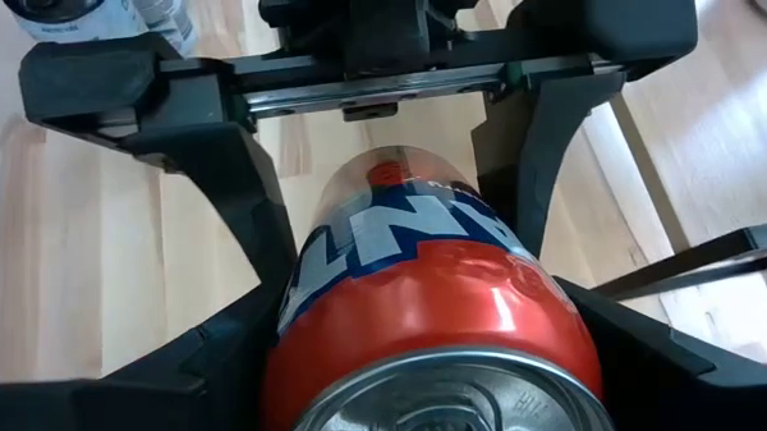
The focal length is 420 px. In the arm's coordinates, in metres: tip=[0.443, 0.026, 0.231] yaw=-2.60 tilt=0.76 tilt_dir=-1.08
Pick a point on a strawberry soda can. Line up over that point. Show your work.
Strawberry soda can: at (423, 334)
Where the gripper would land: (430, 296)
Error right in the image ≈ -0.008 m
Error up in the image ≈ -0.017 m
Image right, in the arm's axes = (cos(yaw), sin(yaw)) = (cos(-2.60), sin(-2.60)) = (-0.857, -0.516)
Image up, in the arm's axes = (-sin(yaw), cos(yaw)) = (0.516, -0.857)
Move = error right × image right + error up × image up = -0.008 × (-0.857, -0.516) + (-0.017) × (0.516, -0.857) = (-0.002, 0.019) m
Goal = tip + move = (0.443, 0.026) + (-0.002, 0.019) = (0.441, 0.045) m
Length of the move = √((-0.002)² + 0.019²) = 0.019 m
Lined up already (within 0.02 m)? 0.019 < 0.02, so yes
